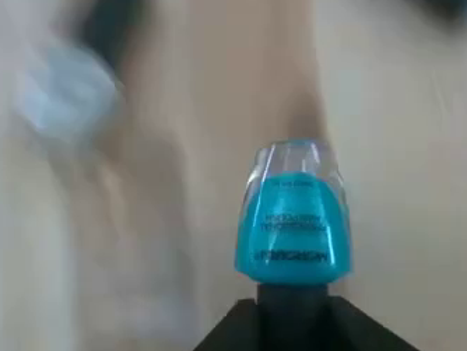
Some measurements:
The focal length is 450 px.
Operator: depth of the teal bottle
Robot: Approximately 4 in.
Operator: gripper aperture needed for the teal bottle?
Robot: Probably around 1 in.
